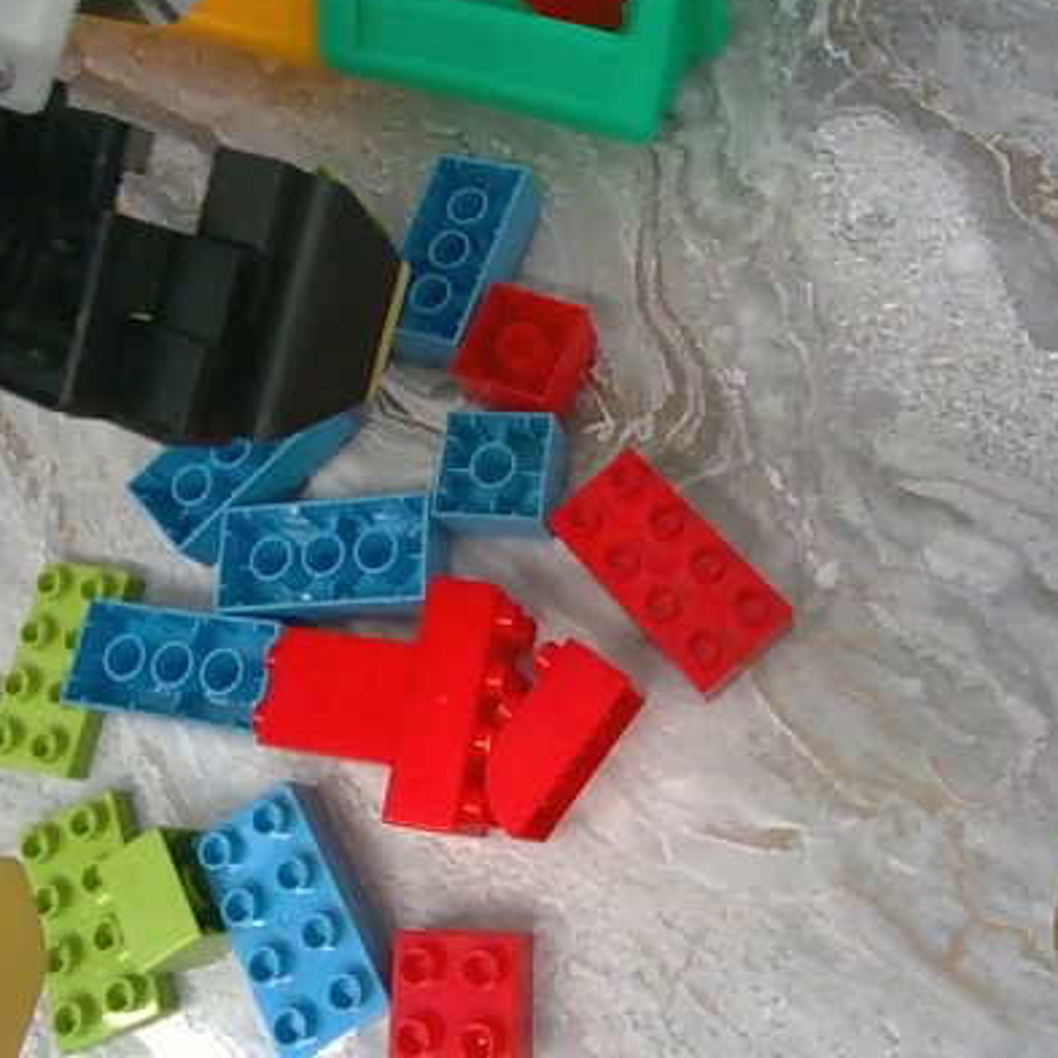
To reach the horizontal middle of the picture, the blue brick @ (302, 922) must slide right.
Vertical direction of the blue brick @ (302, 922) from the blue lego @ (189, 666) in the frame: down
With the camera unmoved, the horizontal direction the blue lego @ (189, 666) must move in to be centred is right.
